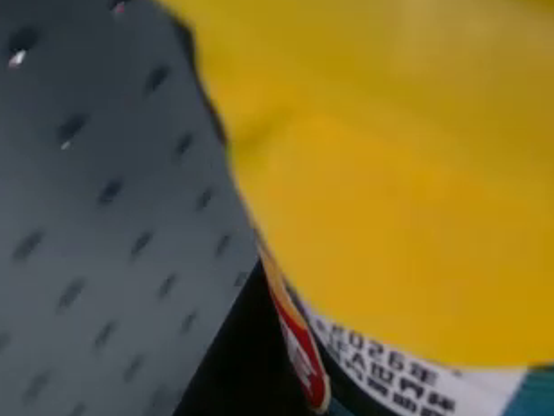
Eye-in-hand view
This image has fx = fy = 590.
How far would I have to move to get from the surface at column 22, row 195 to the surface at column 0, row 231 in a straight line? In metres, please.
0.013 m

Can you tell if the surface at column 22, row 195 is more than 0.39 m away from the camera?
No

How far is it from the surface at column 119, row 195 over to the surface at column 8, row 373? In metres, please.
0.076 m

